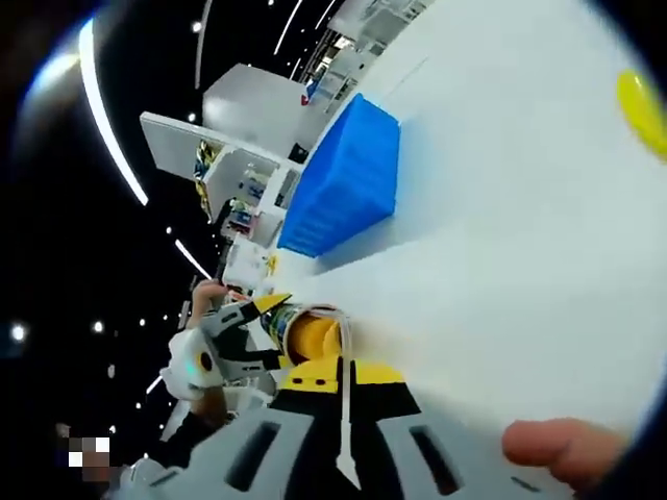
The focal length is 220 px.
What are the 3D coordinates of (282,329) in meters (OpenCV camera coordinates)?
(-0.054, 0.069, 0.178)

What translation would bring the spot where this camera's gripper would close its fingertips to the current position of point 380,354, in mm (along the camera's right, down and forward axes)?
(17, 27, 31)

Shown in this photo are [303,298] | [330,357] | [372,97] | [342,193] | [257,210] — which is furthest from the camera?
[257,210]

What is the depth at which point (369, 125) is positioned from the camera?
0.22m

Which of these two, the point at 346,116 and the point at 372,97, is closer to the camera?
the point at 346,116

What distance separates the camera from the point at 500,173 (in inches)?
4.26

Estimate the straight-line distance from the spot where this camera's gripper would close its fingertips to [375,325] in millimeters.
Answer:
54

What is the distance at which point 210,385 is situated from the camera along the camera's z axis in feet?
0.60

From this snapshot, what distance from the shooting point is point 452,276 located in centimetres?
12.5

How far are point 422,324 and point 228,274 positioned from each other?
1.20 meters

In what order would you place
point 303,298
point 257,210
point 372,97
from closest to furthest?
point 303,298, point 372,97, point 257,210

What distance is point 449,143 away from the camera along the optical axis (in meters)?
0.16

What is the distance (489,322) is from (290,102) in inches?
133.83

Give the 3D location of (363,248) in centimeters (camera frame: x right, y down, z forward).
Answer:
(2.1, -0.3, 24.6)

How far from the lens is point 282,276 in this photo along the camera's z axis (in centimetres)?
63.2

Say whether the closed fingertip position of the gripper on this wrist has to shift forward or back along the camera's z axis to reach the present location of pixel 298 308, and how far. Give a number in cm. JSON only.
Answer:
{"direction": "forward", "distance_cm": 6.3}

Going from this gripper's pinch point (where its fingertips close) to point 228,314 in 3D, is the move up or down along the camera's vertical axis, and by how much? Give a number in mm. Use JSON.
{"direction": "down", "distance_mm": 27}

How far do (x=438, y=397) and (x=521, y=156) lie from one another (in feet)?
0.51

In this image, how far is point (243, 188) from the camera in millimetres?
1414

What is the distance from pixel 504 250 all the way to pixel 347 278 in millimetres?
183

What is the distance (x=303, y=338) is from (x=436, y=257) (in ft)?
0.38

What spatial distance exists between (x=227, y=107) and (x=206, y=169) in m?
2.02

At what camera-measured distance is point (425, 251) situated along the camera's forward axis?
15.6 cm

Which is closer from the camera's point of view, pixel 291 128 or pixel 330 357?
pixel 330 357

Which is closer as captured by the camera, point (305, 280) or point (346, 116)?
point (346, 116)

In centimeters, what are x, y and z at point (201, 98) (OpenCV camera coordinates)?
(-214.3, -229.3, 216.1)

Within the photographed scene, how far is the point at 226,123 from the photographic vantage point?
2.42 m
